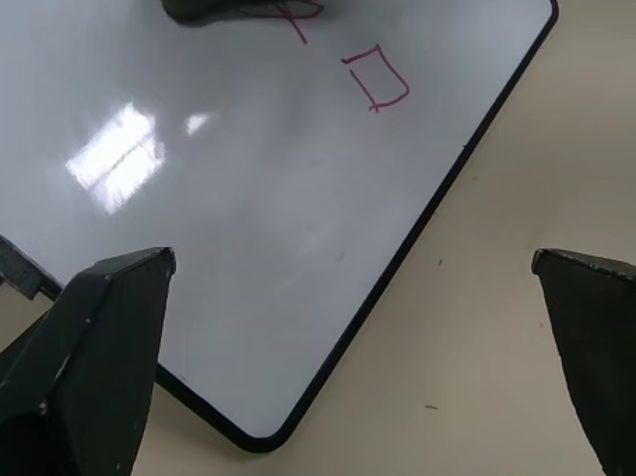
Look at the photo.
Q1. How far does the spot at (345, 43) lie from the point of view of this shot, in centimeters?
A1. About 22.5 cm.

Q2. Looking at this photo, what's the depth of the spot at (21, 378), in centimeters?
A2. About 6.1 cm.

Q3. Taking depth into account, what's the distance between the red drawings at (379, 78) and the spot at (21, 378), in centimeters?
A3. About 19.7 cm.

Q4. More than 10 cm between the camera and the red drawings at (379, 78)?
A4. Yes.

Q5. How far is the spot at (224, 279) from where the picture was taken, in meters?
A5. About 0.186 m.

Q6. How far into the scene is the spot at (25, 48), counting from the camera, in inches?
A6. About 6.7 in.

